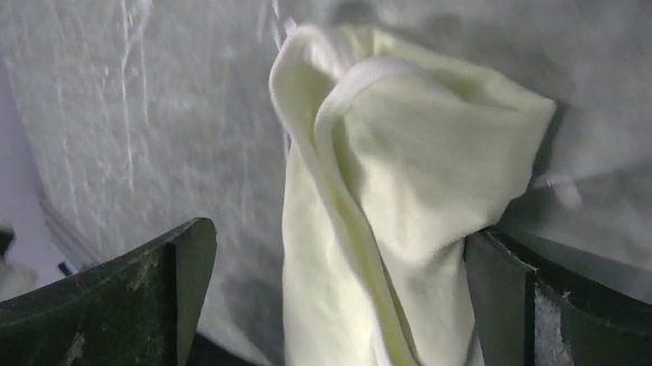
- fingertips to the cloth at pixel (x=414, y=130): 39 millimeters
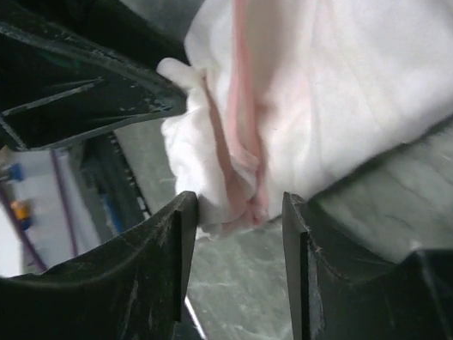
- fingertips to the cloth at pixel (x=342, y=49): 70 millimeters
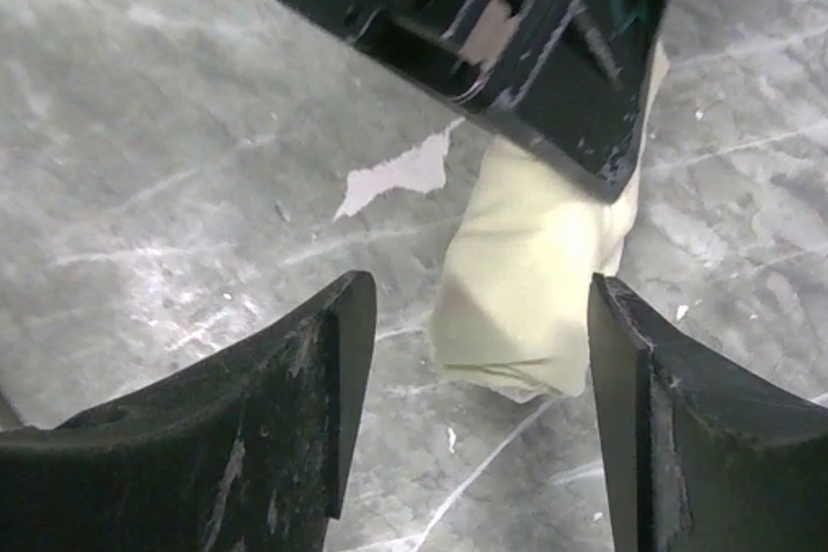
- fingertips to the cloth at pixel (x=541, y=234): 26 millimeters
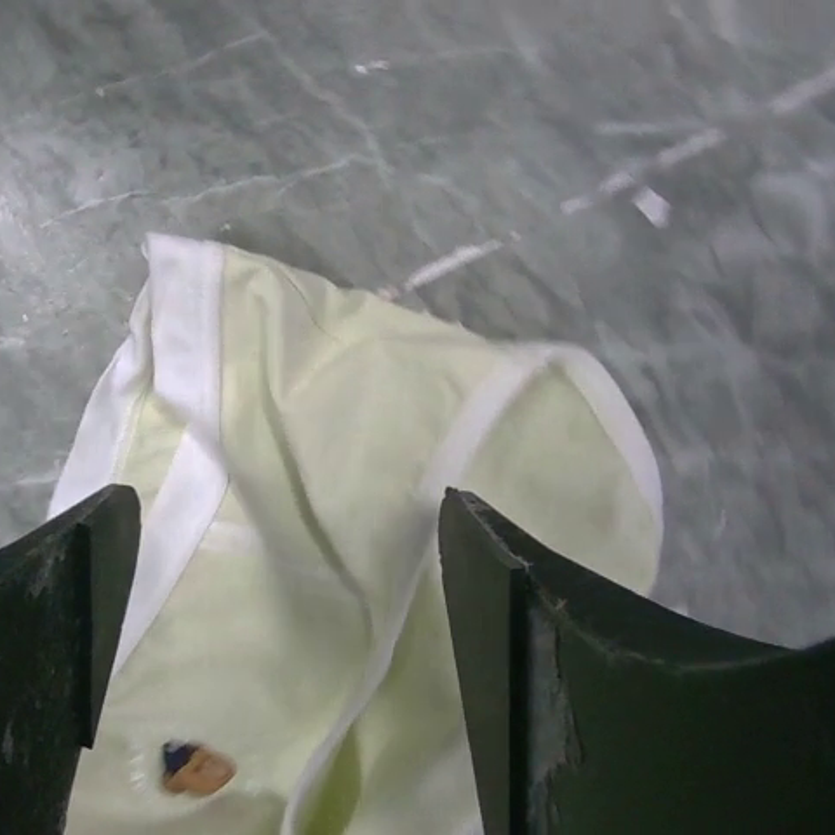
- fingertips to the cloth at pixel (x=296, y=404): 27 millimeters
